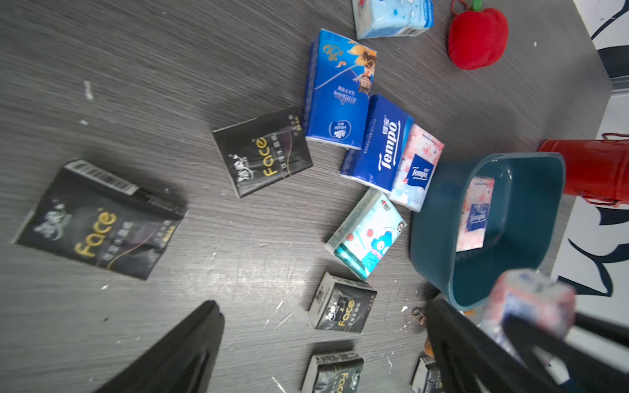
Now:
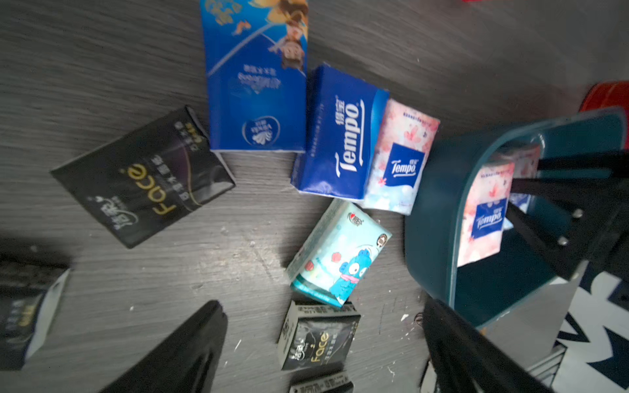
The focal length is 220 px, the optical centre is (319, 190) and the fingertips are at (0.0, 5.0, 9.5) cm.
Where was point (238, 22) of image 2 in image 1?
[340, 61]
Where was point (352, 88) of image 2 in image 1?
[394, 112]
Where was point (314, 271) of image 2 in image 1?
[354, 241]
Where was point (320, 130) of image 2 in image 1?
[372, 136]
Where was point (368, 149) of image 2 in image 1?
[399, 154]
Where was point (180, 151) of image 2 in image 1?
[287, 134]
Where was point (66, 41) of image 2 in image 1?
[227, 54]
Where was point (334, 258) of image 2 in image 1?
[368, 233]
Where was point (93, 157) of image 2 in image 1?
[239, 128]
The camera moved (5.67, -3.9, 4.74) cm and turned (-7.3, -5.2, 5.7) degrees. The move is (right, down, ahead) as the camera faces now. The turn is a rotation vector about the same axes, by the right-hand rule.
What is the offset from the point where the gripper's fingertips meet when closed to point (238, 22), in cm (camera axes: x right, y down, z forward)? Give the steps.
Match in image 1: (340, 61)
Lens distortion: small
With the camera's turn undone = (340, 61) rotated by (7.3, 5.2, -5.7) degrees = (347, 16)
Shift in x = 347 - 238 = 109 px
Pixels from centre = 347 - 319 = 28 px
Depth = (focal length * move right - pixels from centre * move ahead) / shift = (220 * 5.67 - 28 * 4.74) / 109 = (1247.4 - 132.72) / 109 = 1114.68 / 109 = 10.2 cm
Right of the camera: about -3.8 cm
Down from the camera: about -7.3 cm
From the fingertips = (right, down, depth) - fingertips = (-3.8, -7.3, 10.2) - (0.0, 5.0, 9.5) = (-3.8, -12.3, 0.7) cm
Between the fingers? no
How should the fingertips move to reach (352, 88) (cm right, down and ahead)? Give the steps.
Match in image 1: (394, 112)
Lens distortion: small
With the camera's turn undone = (394, 112) rotated by (7.3, 5.2, -5.7) degrees = (412, 66)
Shift in x = 412 - 352 = 60 px
Pixels from centre = 412 - 319 = 93 px
Depth = (focal length * move right - pixels from centre * move ahead) / shift = (220 * 5.67 - 93 * 4.74) / 60 = (1247.4 - 440.82) / 60 = 806.58 / 60 = 13.4 cm
Right of the camera: about 2.1 cm
Down from the camera: about -5.8 cm
From the fingertips = (right, down, depth) - fingertips = (2.1, -5.8, 13.4) - (0.0, 5.0, 9.5) = (2.1, -10.8, 3.9) cm
Between the fingers? no
